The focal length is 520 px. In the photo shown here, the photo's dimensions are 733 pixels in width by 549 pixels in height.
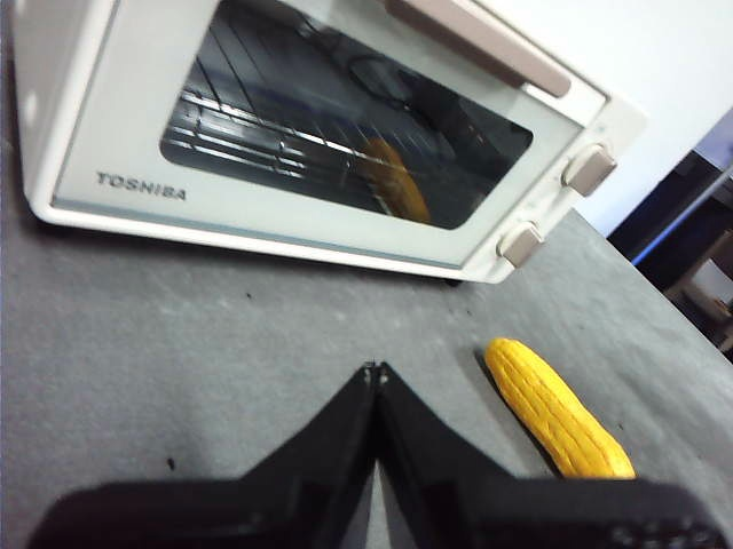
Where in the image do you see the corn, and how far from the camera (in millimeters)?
(556, 406), 354 millimeters

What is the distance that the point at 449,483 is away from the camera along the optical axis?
5.9cm

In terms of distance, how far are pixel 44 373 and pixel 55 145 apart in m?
0.09

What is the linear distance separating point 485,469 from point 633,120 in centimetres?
35.7

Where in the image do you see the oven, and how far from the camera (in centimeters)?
(126, 113), 21.6 centimeters

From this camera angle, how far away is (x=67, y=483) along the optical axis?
0.603 feet

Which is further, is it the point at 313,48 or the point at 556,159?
the point at 556,159

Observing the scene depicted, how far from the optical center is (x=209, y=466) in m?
0.22

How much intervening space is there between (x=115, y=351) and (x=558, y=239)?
69.6 cm

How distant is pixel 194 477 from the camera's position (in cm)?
21.0

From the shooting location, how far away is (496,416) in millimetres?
362

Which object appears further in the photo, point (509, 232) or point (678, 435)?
point (678, 435)

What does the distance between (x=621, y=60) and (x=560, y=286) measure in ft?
2.28

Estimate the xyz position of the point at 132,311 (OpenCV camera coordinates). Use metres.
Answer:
(-0.118, 0.018, 0.254)

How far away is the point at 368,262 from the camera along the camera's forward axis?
1.172ft

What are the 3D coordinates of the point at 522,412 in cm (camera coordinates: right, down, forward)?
(10.4, 9.6, 36.6)

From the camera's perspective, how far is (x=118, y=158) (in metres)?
0.23

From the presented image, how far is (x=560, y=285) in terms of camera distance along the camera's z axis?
646 mm

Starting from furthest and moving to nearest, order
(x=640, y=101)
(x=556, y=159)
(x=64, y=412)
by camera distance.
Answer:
(x=640, y=101)
(x=556, y=159)
(x=64, y=412)
